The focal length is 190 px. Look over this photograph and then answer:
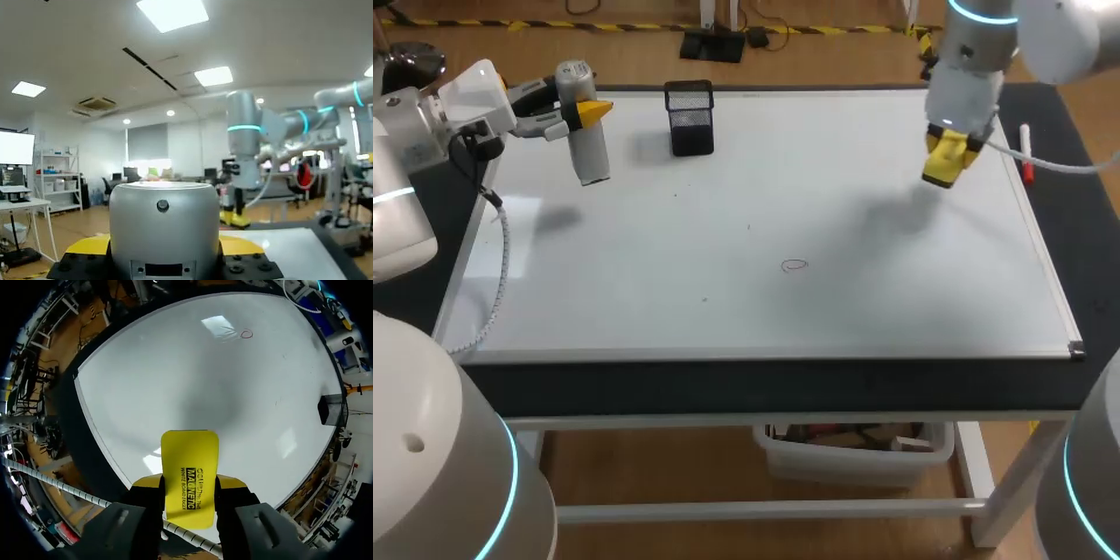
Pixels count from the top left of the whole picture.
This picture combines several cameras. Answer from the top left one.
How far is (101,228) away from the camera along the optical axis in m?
2.932

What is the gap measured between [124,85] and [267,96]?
3.178 metres

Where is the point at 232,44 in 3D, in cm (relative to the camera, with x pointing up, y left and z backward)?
(136.0, -66.6, -245.8)

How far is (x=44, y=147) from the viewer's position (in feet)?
12.635

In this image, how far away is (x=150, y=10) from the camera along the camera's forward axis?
5.329 ft

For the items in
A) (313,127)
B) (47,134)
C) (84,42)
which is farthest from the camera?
(47,134)

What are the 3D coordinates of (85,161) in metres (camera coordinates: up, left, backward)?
(-0.593, 2.851, -4.912)

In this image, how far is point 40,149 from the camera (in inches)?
146.80

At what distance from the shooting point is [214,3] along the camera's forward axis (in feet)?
5.508

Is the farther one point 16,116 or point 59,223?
point 16,116

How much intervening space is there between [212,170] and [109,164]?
124.37 inches

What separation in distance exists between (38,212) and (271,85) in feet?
20.343

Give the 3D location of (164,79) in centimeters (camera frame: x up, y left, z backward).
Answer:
(111.1, 38.6, -342.4)

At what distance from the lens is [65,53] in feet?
6.887

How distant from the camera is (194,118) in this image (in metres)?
5.466

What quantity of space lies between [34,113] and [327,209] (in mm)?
6104

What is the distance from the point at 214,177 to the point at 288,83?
2961mm

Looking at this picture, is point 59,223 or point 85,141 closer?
point 59,223

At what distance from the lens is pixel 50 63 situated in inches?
86.69

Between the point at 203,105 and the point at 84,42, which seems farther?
the point at 203,105

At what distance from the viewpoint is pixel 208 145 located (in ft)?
17.333

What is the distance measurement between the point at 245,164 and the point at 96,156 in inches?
218.21

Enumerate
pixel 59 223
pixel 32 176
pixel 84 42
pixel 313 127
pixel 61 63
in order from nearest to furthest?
pixel 313 127 → pixel 84 42 → pixel 61 63 → pixel 59 223 → pixel 32 176
